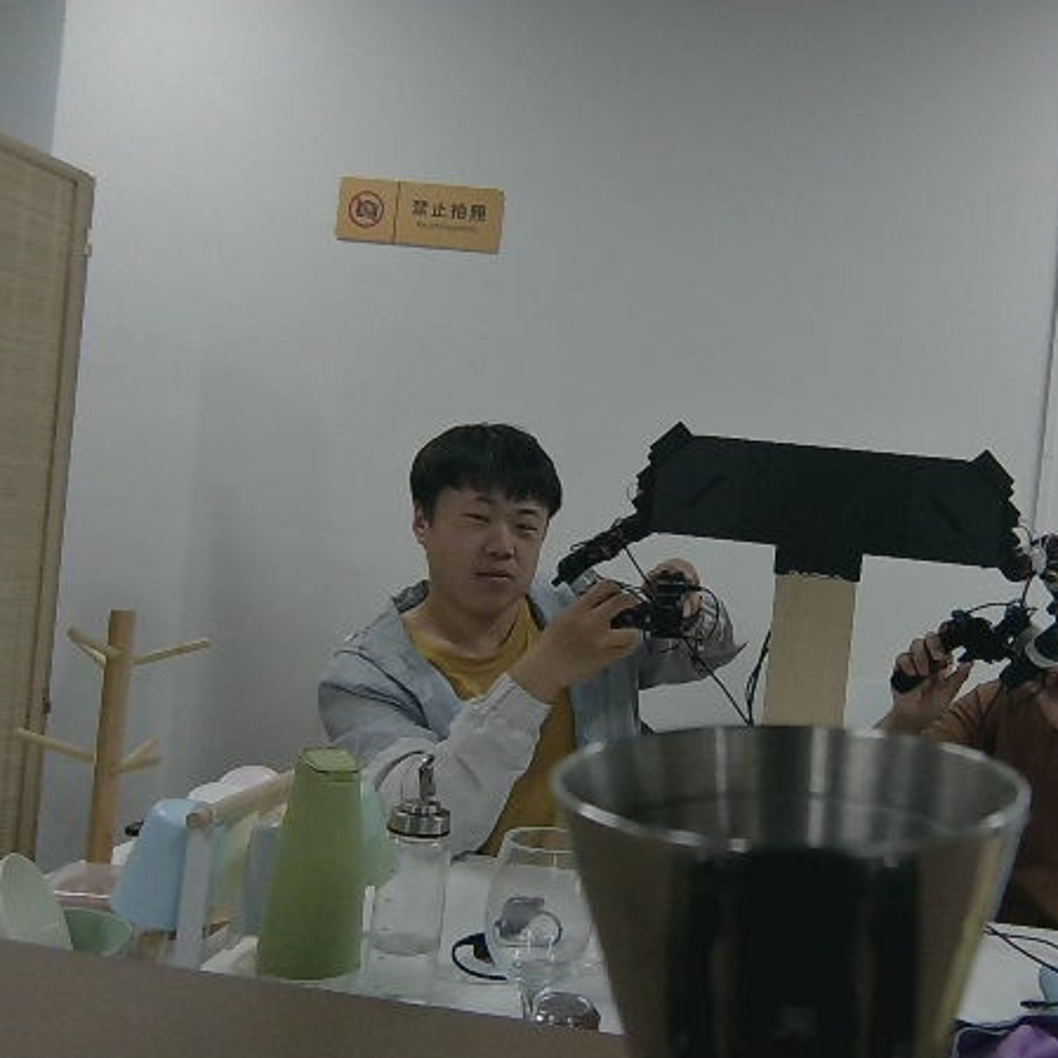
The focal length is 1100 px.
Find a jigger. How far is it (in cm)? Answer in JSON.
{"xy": [788, 1026], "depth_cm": 24.0}
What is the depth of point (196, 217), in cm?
271.0
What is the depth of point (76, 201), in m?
1.840
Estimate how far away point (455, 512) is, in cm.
141.2
